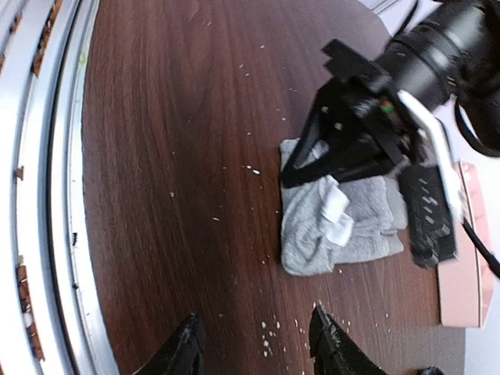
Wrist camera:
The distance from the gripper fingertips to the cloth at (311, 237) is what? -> roughly 0.082m
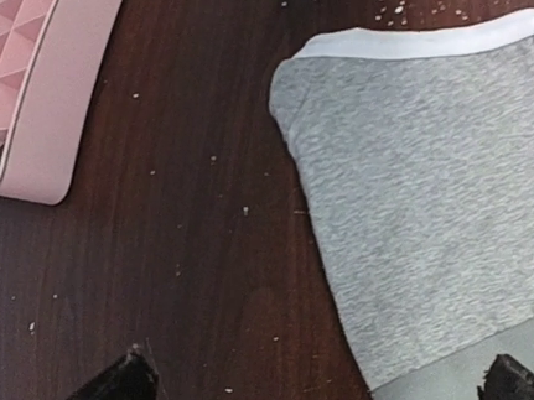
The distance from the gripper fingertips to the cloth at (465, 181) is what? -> roughly 0.158m
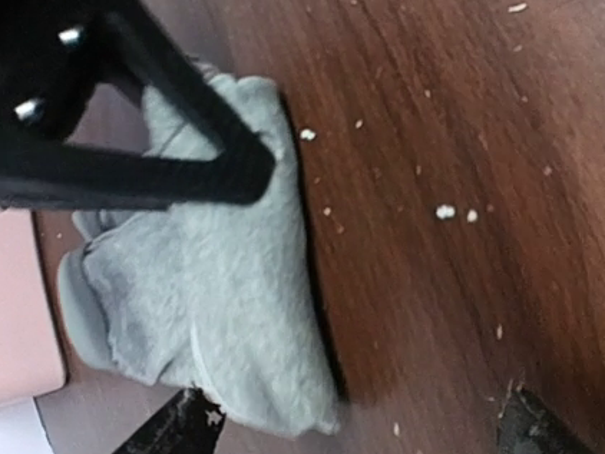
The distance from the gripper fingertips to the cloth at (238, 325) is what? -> roughly 0.044m
